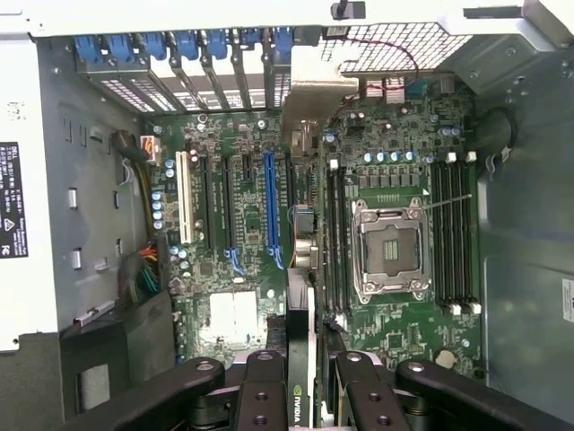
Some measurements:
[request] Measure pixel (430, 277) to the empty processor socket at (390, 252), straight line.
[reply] 4.8 centimetres
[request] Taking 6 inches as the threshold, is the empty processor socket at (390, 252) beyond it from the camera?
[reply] Yes
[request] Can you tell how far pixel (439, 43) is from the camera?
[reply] 25.7 centimetres
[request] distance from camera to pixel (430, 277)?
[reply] 35.2 centimetres
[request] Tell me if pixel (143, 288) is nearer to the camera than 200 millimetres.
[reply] No
